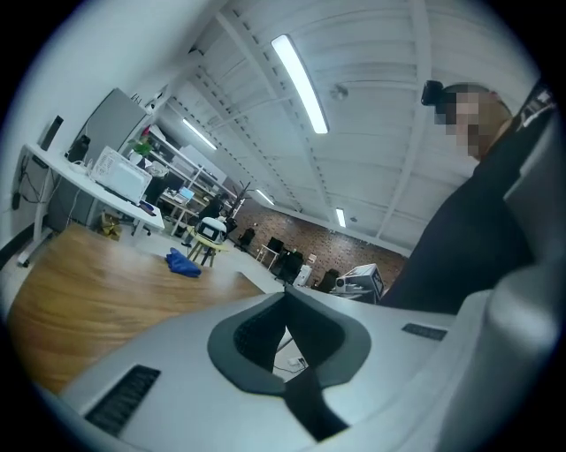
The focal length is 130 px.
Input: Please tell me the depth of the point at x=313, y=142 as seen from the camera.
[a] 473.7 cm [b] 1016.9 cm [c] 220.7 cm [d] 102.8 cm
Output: [c]
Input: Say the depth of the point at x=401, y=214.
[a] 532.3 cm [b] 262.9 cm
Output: [b]
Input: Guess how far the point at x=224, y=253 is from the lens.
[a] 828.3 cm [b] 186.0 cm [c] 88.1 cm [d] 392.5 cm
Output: [d]
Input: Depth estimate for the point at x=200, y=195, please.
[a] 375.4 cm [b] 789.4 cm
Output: [a]
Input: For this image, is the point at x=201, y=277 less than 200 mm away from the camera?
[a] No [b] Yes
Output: [a]
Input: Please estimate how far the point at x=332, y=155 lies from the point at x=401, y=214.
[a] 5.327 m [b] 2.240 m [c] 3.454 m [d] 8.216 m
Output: [b]
